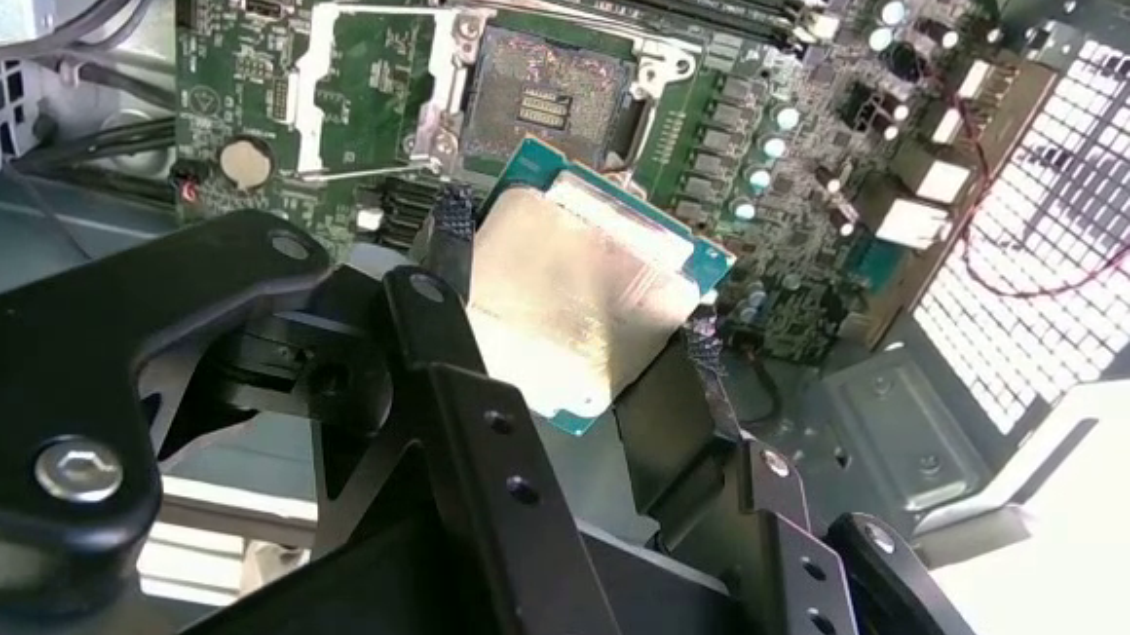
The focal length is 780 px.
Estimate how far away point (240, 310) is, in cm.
9.2
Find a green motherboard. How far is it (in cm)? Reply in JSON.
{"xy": [807, 4], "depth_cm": 27.5}
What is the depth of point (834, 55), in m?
0.289
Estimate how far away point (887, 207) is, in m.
0.299
